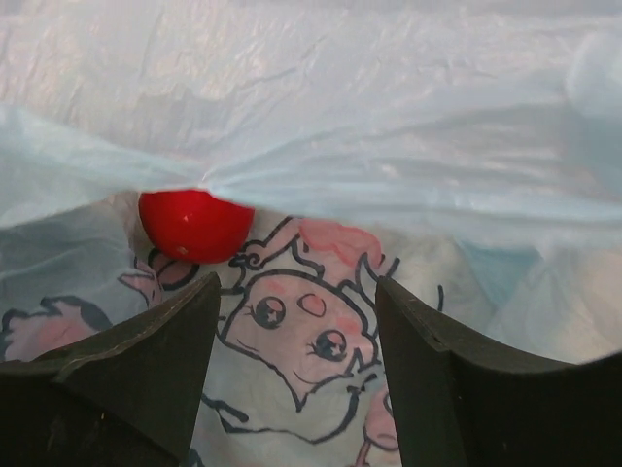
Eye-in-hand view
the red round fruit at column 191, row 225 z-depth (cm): 23.5
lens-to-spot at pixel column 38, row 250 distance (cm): 17.3
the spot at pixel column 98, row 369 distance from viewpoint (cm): 6.6
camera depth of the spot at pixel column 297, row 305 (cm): 27.5
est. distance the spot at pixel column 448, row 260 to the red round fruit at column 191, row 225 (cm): 17.7
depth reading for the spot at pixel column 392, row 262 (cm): 27.4
